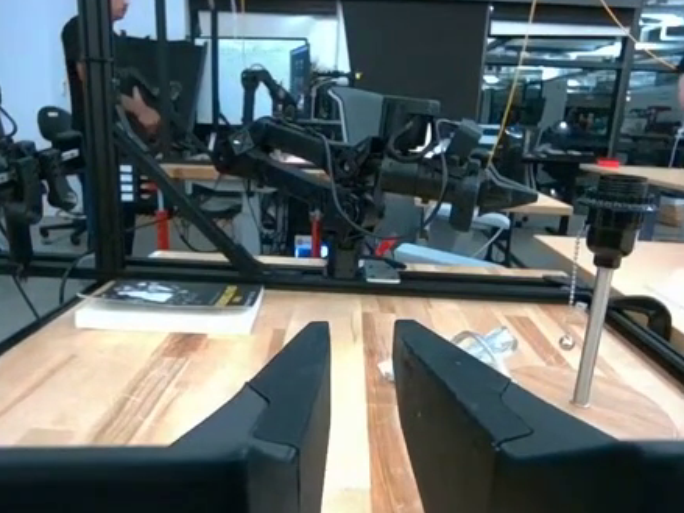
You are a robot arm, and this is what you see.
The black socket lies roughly 0.325 m from the fingertips.
